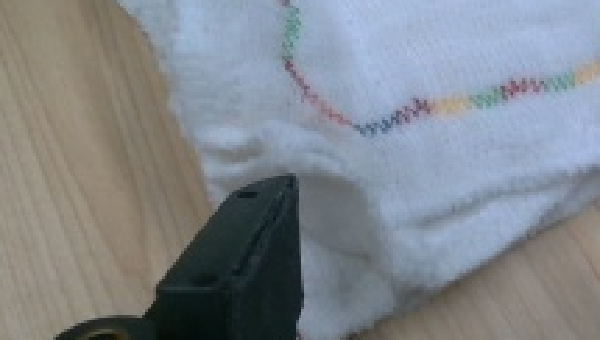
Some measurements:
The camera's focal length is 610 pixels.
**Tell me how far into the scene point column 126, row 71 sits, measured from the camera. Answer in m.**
About 0.181 metres.

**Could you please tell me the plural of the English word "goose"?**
It is "geese".

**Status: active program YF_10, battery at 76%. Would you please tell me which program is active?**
The active program is YF_10.

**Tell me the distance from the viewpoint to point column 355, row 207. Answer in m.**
About 0.133 metres.

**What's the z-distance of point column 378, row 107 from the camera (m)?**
About 0.152 metres.

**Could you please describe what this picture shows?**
A black gripper finger is close to a white cloth with multicoloured zigzag stitching, which lies on a light wooden surface.

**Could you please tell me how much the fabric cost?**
I'm sorry, but the photo can't tell me its price.

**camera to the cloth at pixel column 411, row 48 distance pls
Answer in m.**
About 0.160 metres.

